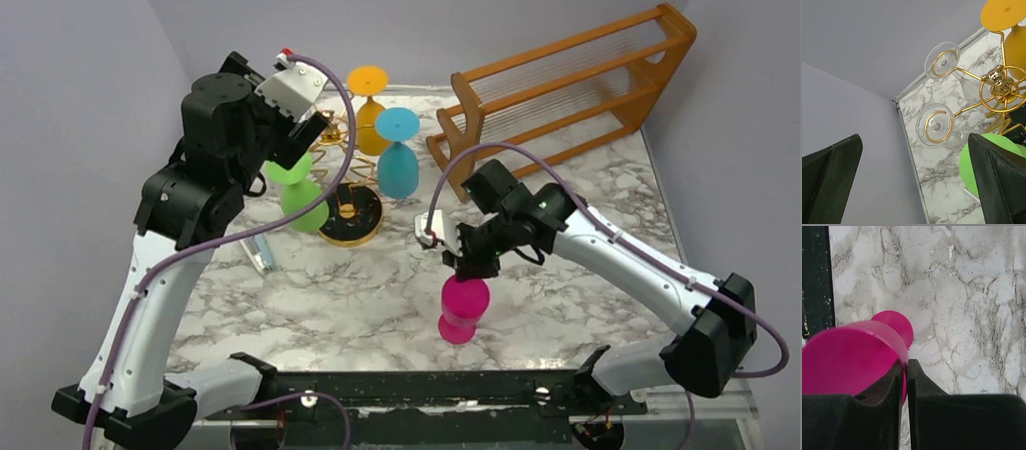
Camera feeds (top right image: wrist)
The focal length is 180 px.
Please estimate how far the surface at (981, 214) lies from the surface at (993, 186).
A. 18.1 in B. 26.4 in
A
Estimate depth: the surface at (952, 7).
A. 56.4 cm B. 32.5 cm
A
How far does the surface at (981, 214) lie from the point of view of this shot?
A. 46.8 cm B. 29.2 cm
A
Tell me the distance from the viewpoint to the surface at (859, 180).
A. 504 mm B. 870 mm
A
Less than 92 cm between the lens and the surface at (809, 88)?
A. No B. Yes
B
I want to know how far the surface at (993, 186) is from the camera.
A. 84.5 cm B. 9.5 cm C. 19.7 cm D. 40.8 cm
B
